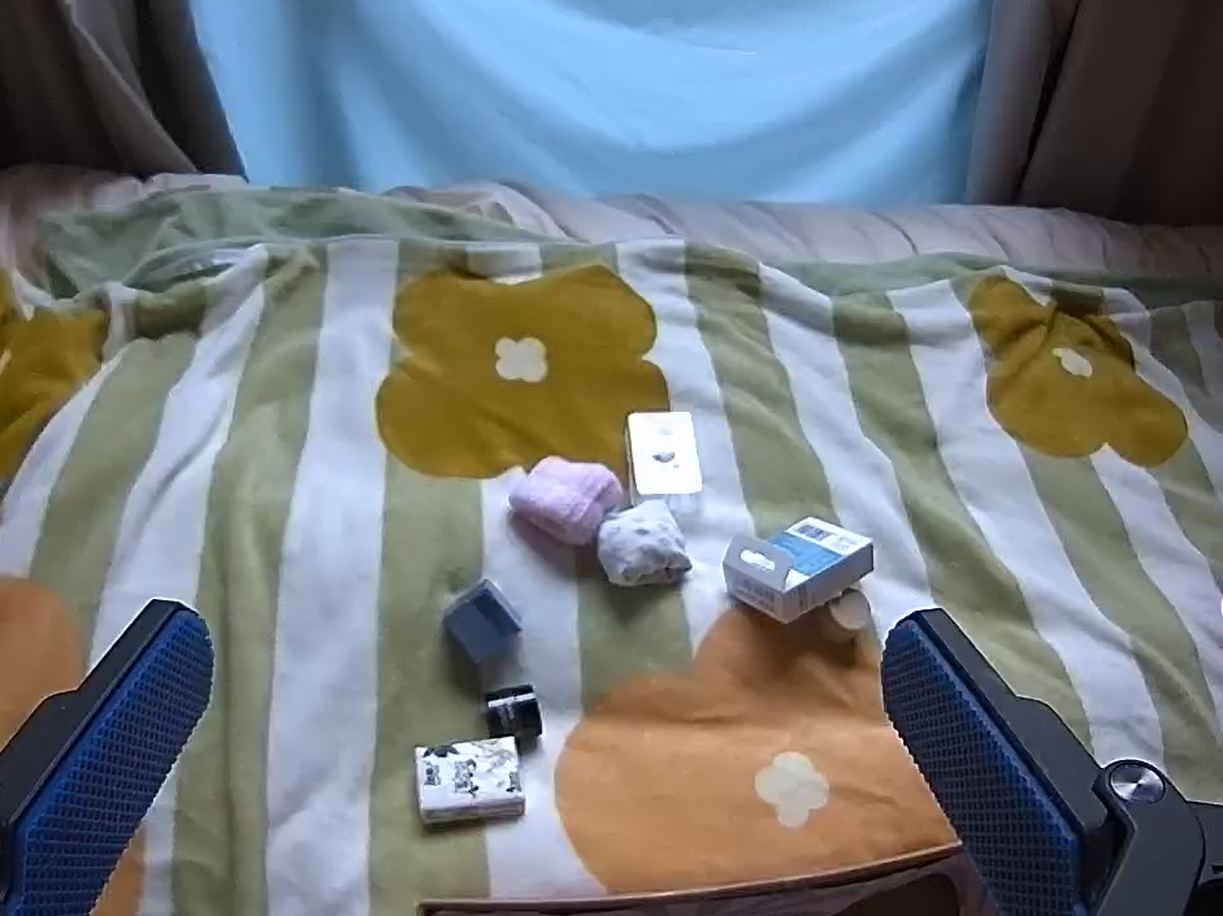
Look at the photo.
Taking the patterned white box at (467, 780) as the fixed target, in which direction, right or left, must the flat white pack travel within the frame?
left

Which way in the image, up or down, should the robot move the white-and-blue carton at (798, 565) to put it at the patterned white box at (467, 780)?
down

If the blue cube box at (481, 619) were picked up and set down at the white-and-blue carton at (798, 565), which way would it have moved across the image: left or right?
right

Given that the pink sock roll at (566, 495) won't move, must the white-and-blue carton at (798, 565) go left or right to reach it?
left

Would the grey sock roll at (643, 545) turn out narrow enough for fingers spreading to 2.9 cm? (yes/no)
no

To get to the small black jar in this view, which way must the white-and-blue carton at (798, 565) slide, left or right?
left

